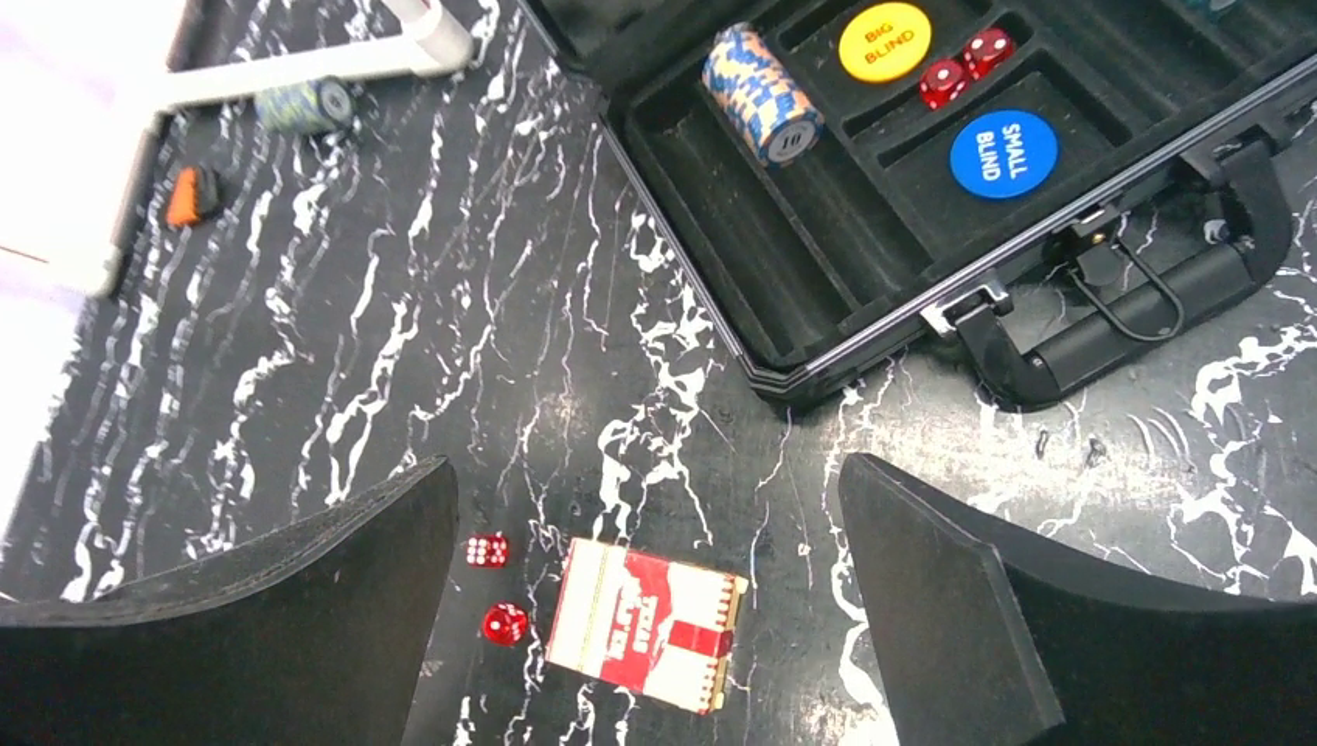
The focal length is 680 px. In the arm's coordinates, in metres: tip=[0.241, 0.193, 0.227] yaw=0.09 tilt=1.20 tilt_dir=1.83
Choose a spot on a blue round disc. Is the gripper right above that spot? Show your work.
Blue round disc: pixel (1004, 148)
Spot straight below the gripper: (817, 530)
Gap right in the picture ≈ 0.110 m
Gap up in the picture ≈ 0.182 m
Picture right, in the arm's axes = (cos(yaw), sin(yaw)) = (cos(0.09), sin(0.09)) = (0.996, 0.090)
Picture up, in the arm's axes = (-sin(yaw), cos(yaw)) = (-0.090, 0.996)
Move = gap right * picture right + gap up * picture up = 0.110 * (0.996, 0.090) + 0.182 * (-0.090, 0.996) = (0.093, 0.191) m
Goal = tip + move = (0.241, 0.193) + (0.093, 0.191) = (0.334, 0.384) m
Length of the move = sqrt(0.093^2 + 0.191^2) = 0.212 m
Lined up (within 0.02 m)? 0.212 >= 0.02, so no
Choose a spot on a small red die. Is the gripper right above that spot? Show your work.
Small red die: pixel (990, 47)
Spot straight below the gripper: (817, 530)
Gap right in the picture ≈ 0.110 m
Gap up in the picture ≈ 0.233 m
Picture right, in the arm's axes = (cos(yaw), sin(yaw)) = (cos(0.09), sin(0.09)) = (0.996, 0.090)
Picture up, in the arm's axes = (-sin(yaw), cos(yaw)) = (-0.090, 0.996)
Move = gap right * picture right + gap up * picture up = 0.110 * (0.996, 0.090) + 0.233 * (-0.090, 0.996) = (0.089, 0.242) m
Goal = tip + move = (0.241, 0.193) + (0.089, 0.242) = (0.330, 0.435) m
Length of the move = sqrt(0.089^2 + 0.242^2) = 0.258 m
Lined up (within 0.02 m)? 0.258 >= 0.02, so no
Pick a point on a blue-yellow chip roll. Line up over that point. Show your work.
Blue-yellow chip roll: pixel (775, 117)
Spot straight below the gripper: (817, 530)
Gap right in the picture ≈ 0.003 m
Gap up in the picture ≈ 0.205 m
Picture right, in the arm's axes = (cos(yaw), sin(yaw)) = (cos(0.09), sin(0.09)) = (0.996, 0.090)
Picture up, in the arm's axes = (-sin(yaw), cos(yaw)) = (-0.090, 0.996)
Move = gap right * picture right + gap up * picture up = 0.003 * (0.996, 0.090) + 0.205 * (-0.090, 0.996) = (-0.015, 0.204) m
Goal = tip + move = (0.241, 0.193) + (-0.015, 0.204) = (0.226, 0.397) m
Length of the move = sqrt((-0.015)^2 + 0.204^2) = 0.205 m
Already lined up (within 0.02 m)? 0.205 >= 0.02, so no
